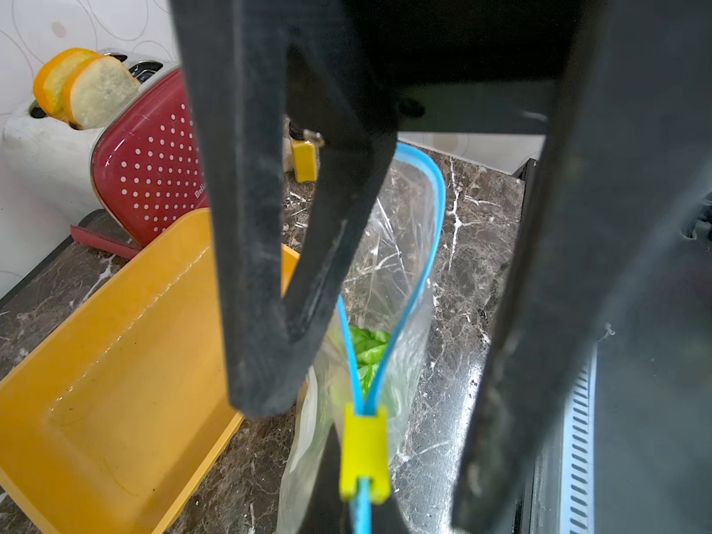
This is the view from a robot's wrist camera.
**Question:** How far is the red toaster at pixel column 149, row 176 from me, looking through this camera? Use mm. No need to be exact.
**Answer:** 400

**Question:** How far is the slider at pixel column 364, row 454 from me, looking through this camera? Use mm. No need to be exact.
**Answer:** 76

**Question:** How far is the yellow tray at pixel column 113, row 370 from me, looking through this camera? Use mm. No need to be exact.
**Answer:** 398

**Question:** How far is the point at column 458, row 434 from me, looking through this camera? Use mm. No need to be exact.
**Answer:** 389

**Question:** How far is the point at column 196, row 244 from me, looking through this camera? Use mm. No need to be exact.
**Answer:** 476

**Question:** How far is the point at column 220, row 423 from me, looking through this camera? Use mm. No need to be exact.
**Answer:** 377

**Question:** How far does the yellow tray at pixel column 113, row 370 sit from the slider at pixel column 364, row 454? Use mm. No need to be exact.
**Answer:** 469

**Question:** Is the point at column 51, row 317 at a shallower depth than the point at column 253, row 470? True or false?
**Answer:** false

